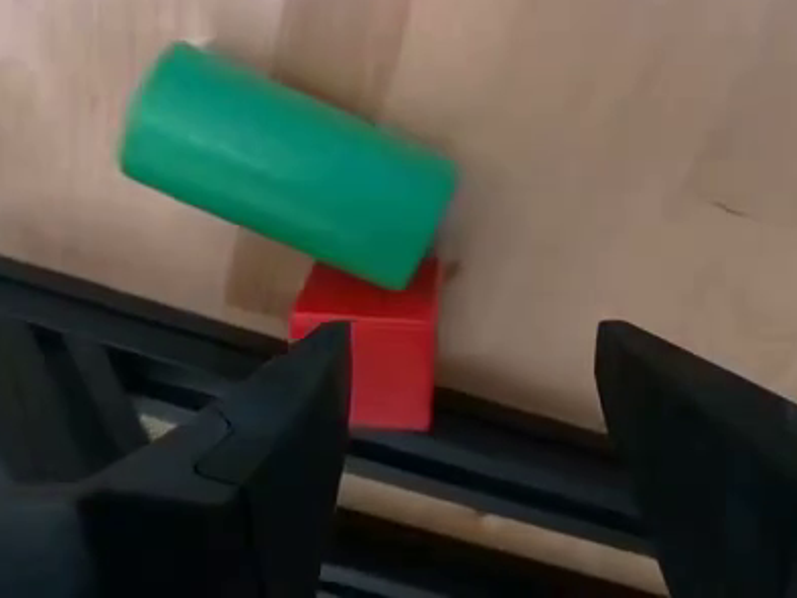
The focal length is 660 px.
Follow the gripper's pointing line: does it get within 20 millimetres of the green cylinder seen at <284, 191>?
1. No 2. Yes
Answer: 1
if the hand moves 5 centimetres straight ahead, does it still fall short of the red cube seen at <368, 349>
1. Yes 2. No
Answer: 2
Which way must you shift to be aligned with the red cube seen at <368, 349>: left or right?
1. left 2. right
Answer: 1
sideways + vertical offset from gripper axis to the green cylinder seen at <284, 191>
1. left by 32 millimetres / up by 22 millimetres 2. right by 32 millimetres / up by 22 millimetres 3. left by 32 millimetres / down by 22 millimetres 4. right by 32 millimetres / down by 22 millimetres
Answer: 1
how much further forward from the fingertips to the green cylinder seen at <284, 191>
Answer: 19 millimetres
